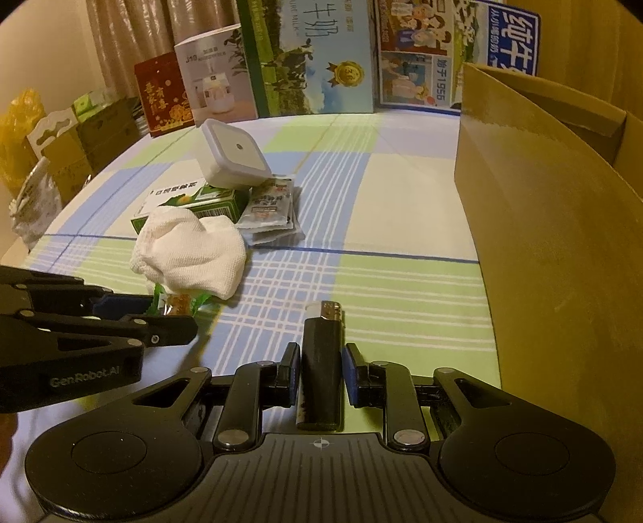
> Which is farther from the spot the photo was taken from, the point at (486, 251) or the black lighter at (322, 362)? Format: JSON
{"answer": "point at (486, 251)"}
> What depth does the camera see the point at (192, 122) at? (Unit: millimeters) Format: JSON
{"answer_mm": 504}
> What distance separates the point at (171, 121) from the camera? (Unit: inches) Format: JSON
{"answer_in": 19.3}
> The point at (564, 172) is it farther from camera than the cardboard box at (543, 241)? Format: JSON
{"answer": false}
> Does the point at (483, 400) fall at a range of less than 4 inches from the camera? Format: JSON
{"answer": true}
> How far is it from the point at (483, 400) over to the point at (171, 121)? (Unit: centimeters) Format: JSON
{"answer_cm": 64.3}
